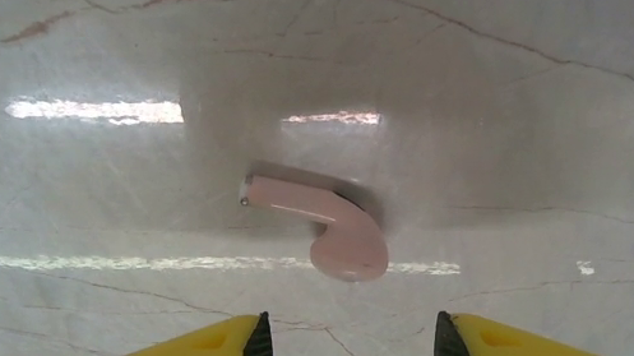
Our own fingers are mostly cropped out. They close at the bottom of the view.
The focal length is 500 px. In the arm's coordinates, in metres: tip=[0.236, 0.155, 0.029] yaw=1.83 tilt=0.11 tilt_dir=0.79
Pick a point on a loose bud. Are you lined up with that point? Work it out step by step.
Loose bud: pixel (333, 225)
Going straight down, the gripper lands at: (348, 289)
Gap right in the image ≈ -0.003 m
Gap up in the image ≈ 0.013 m
Image right, in the arm's axes = (cos(yaw), sin(yaw)) = (cos(1.83), sin(1.83)) = (-0.256, 0.967)
Image up, in the arm's axes = (-sin(yaw), cos(yaw)) = (-0.967, -0.256)
Move = gap right × image right + gap up × image up = -0.003 × (-0.256, 0.967) + 0.013 × (-0.967, -0.256) = (-0.012, -0.006) m
Target = tip + move = (0.236, 0.155) + (-0.012, -0.006) = (0.224, 0.149) m
Distance to move = √((-0.012)² + (-0.006)²) = 0.013 m
Lined up (within 0.02 m)? 0.013 < 0.02, so yes
